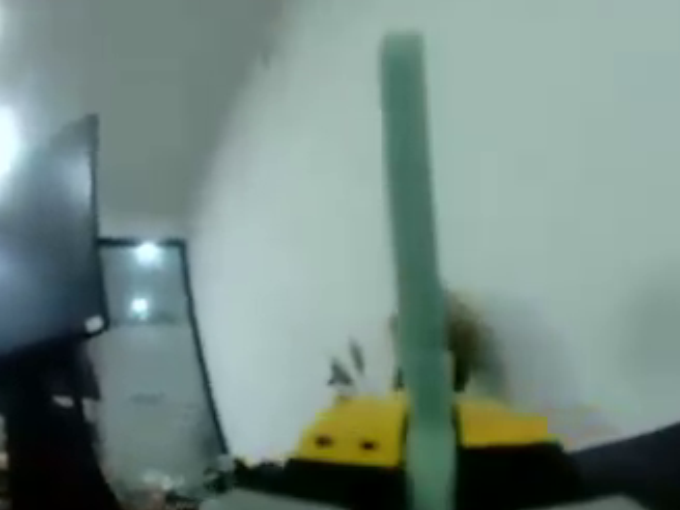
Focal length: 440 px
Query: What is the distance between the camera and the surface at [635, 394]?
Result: ~51.2 cm
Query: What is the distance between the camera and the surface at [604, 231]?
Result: ~54.6 cm
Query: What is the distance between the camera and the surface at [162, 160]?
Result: ~213.2 cm
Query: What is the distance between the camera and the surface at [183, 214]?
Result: ~260.6 cm
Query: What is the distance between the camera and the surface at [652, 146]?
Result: ~46.8 cm
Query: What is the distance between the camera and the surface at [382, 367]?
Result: ~103.3 cm
